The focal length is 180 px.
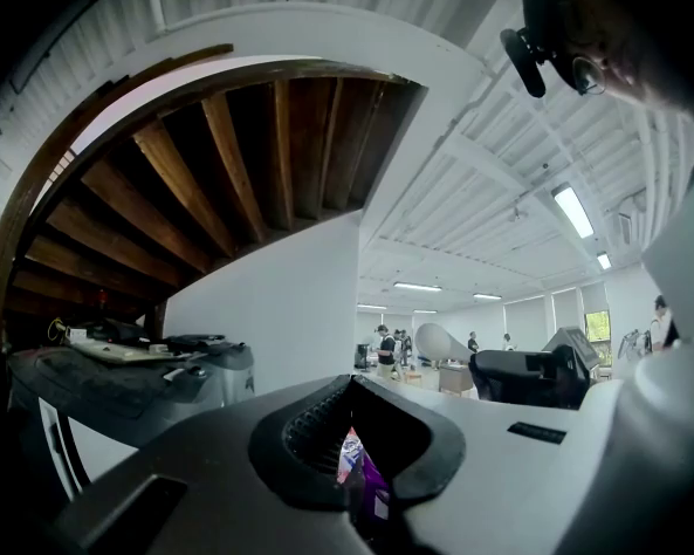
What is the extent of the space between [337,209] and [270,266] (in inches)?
33.12

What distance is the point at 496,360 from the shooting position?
14.6 cm

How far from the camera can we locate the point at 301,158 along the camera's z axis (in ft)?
3.249

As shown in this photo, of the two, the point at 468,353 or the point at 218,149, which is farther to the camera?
the point at 218,149

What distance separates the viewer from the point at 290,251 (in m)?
1.549

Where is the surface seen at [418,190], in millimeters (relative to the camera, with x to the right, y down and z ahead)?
(712, -886, 1624)

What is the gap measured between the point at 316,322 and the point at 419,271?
271.3 cm

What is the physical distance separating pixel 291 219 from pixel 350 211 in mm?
595

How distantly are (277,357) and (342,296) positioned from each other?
2.487 ft

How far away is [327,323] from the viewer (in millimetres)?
1491

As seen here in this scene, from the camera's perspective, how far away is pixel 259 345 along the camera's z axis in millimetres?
1288

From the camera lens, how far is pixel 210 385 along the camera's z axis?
0.377 meters

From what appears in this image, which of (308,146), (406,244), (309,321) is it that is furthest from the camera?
(406,244)

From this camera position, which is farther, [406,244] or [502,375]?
[406,244]

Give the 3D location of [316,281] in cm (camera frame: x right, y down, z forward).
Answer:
(-27.0, 3.5, 155.3)

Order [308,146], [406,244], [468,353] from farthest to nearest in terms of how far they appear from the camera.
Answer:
1. [406,244]
2. [308,146]
3. [468,353]

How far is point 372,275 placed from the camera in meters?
3.943

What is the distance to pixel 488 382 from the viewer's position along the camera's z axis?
14.1 centimetres

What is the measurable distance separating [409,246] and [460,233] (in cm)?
78.3

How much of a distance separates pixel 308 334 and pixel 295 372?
0.341m

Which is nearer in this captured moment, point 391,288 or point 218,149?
point 218,149

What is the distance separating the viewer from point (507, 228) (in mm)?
1879

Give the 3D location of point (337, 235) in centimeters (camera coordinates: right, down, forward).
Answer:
(-9.2, -40.9, 171.7)
